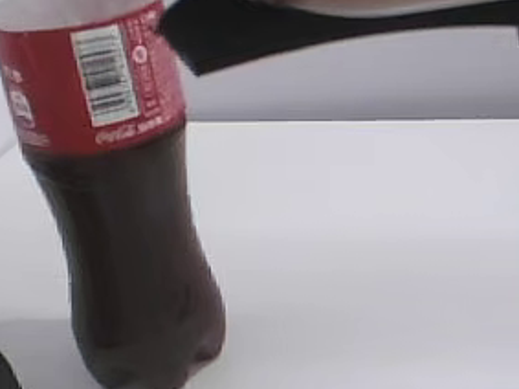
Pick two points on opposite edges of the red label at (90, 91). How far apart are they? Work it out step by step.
Actual size ≈ 4.2 cm
Opposite edges: (80, 25), (100, 150)
Size in pixels = √((100 − 80)² + (150 − 25)²) = 127 px
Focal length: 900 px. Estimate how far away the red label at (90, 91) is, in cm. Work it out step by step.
Distance from the camera = focal length × actual size ÷ size in pixels = 900 × 4.2 ÷ 127 = 29.8 cm
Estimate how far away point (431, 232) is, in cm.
47.5
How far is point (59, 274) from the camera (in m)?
0.46
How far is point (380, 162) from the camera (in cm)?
55.6
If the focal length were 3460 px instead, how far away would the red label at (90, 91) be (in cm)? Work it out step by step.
Distance from the camera = focal length × actual size ÷ size in pixels = 3460 × 4.2 ÷ 127 = 114.4 cm
